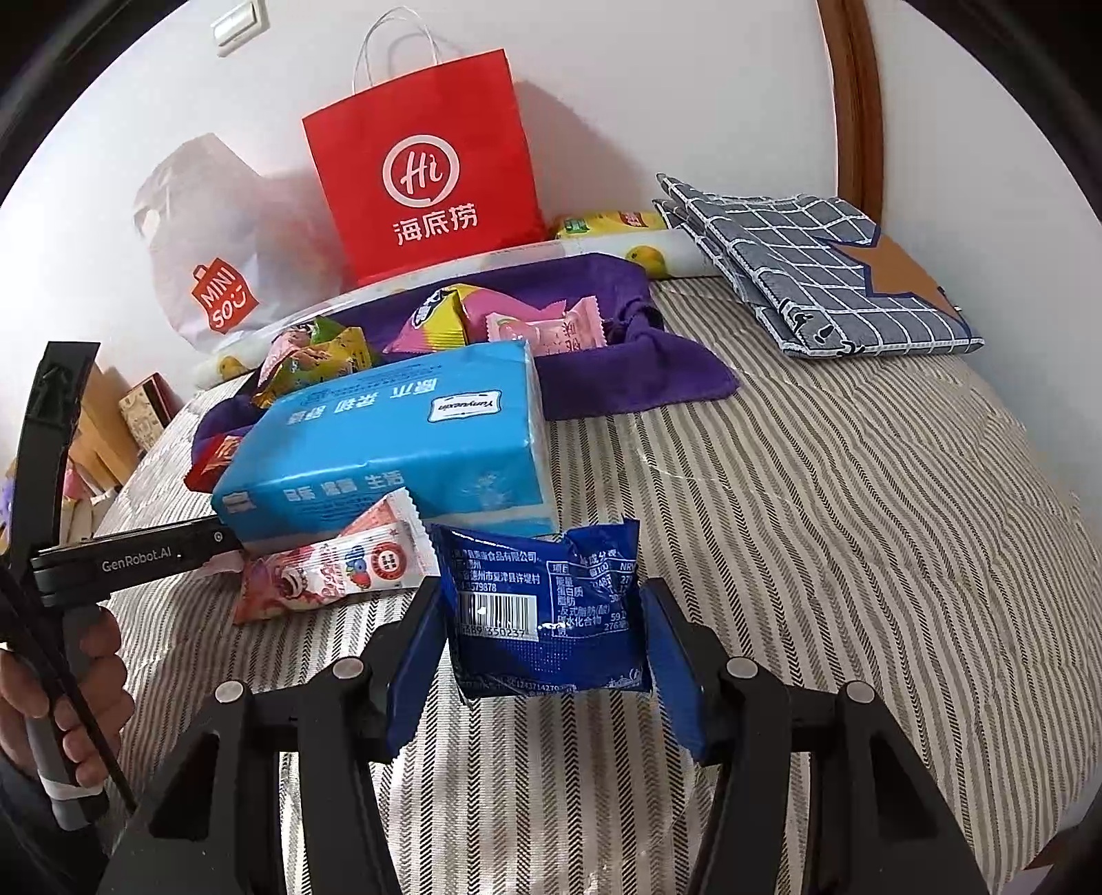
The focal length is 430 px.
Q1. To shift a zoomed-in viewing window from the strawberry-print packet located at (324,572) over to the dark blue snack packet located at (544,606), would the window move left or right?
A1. right

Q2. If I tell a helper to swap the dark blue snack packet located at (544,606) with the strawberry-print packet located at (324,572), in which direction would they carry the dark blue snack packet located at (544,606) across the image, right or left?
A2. left

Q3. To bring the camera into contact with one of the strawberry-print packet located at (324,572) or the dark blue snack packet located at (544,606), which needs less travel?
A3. the dark blue snack packet

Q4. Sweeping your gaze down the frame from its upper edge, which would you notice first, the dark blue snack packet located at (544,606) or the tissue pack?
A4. the tissue pack

